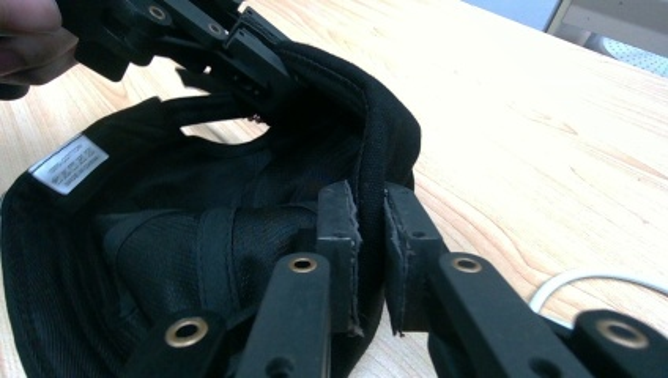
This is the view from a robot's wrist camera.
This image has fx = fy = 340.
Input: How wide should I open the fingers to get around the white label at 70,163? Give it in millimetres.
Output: 18mm
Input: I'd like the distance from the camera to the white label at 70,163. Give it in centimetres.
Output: 18.6cm
